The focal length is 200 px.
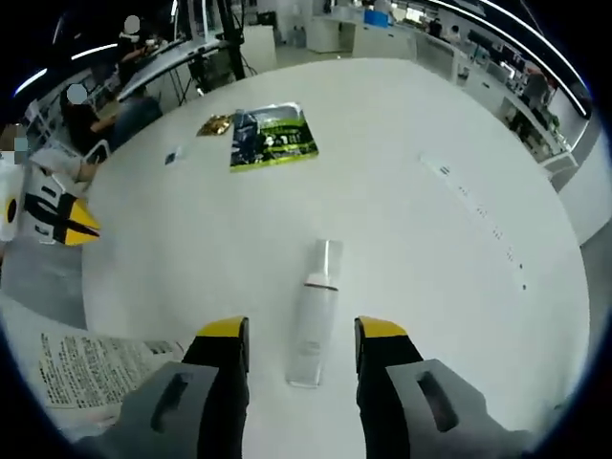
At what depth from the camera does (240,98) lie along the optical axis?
0.342 m

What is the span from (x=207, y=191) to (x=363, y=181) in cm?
19.3

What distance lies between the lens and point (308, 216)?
0.692ft

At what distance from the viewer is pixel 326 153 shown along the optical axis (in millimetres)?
252

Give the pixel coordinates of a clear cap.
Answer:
[326, 260]

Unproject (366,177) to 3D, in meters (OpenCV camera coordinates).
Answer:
(0.078, -0.065, 0.233)

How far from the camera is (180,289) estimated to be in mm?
178

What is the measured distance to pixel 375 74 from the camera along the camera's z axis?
406 millimetres

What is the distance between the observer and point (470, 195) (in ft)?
0.724

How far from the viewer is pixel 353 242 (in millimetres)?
197

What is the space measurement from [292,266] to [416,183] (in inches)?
7.40

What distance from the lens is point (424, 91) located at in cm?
37.6

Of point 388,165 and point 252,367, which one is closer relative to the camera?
point 252,367

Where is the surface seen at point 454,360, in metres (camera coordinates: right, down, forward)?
(0.157, 0.135, 0.133)

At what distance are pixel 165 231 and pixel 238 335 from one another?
0.631 ft

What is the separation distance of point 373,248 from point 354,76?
45.4 centimetres

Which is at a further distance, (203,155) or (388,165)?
(203,155)

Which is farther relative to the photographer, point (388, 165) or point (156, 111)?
point (156, 111)
